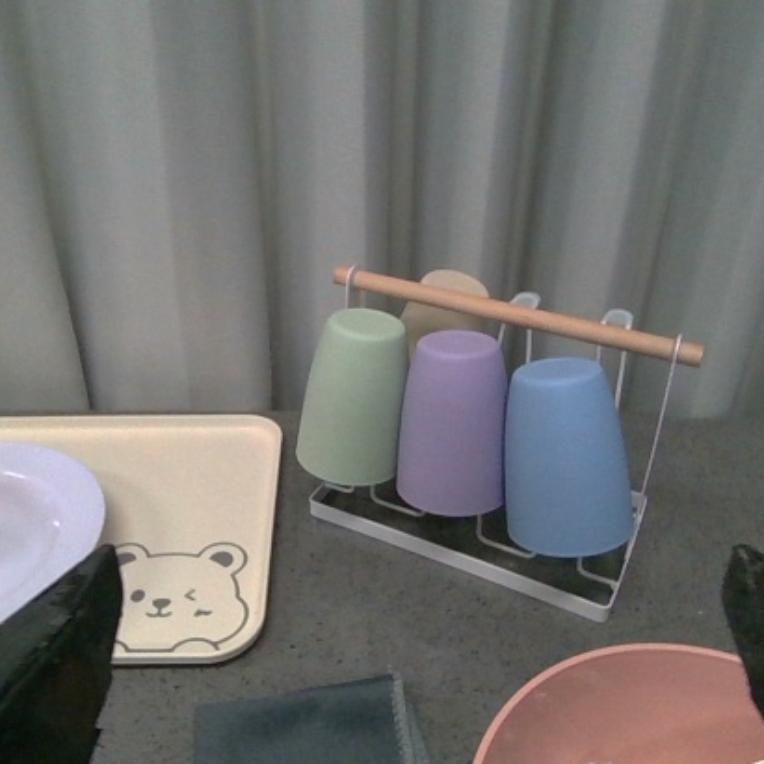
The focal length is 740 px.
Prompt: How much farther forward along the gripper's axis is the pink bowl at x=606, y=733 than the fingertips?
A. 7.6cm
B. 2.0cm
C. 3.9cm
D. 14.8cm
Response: D. 14.8cm

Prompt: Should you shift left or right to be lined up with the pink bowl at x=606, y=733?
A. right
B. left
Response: A. right

